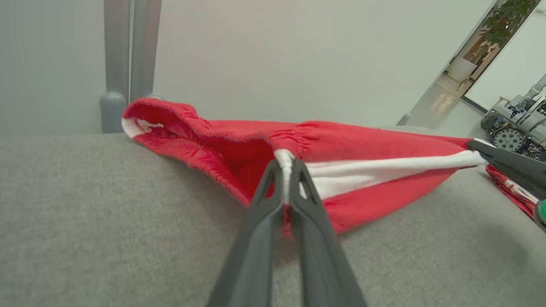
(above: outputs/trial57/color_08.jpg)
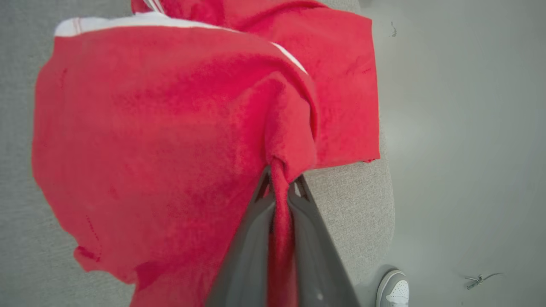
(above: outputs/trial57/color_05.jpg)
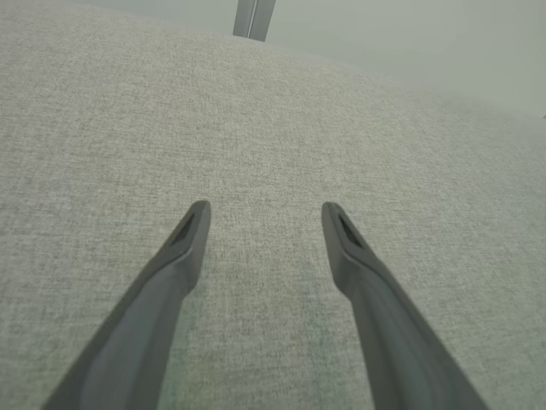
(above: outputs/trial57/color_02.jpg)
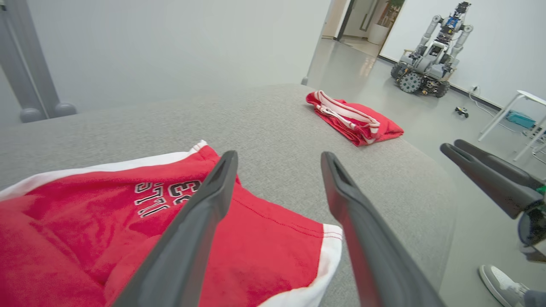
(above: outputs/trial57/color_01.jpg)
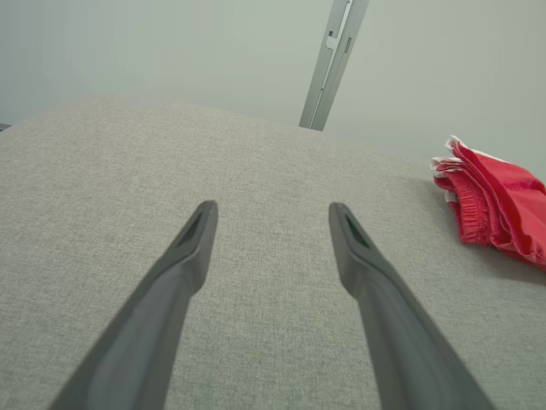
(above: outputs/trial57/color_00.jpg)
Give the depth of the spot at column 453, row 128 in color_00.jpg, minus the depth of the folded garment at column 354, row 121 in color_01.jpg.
373 mm
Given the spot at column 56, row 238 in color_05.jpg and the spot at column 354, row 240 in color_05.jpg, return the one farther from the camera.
the spot at column 354, row 240 in color_05.jpg
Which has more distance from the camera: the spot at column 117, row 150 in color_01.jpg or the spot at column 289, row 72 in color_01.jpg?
the spot at column 289, row 72 in color_01.jpg
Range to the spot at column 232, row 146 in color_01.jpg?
about 298 mm
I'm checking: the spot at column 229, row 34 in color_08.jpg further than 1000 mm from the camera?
no
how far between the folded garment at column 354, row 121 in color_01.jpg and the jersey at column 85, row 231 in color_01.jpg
about 415 mm
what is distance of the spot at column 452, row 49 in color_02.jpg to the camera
about 676 mm
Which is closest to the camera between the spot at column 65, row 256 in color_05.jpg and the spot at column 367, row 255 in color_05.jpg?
the spot at column 65, row 256 in color_05.jpg
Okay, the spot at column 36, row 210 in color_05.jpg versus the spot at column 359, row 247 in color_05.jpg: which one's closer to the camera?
the spot at column 36, row 210 in color_05.jpg
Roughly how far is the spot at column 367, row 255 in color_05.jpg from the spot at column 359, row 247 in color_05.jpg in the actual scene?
about 13 mm
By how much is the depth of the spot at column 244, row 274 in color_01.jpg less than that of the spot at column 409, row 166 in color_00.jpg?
269 mm
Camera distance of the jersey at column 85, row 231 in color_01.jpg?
about 157 mm
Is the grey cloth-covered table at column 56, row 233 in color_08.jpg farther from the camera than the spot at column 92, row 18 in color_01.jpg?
no
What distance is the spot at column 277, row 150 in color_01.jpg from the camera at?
about 315 mm
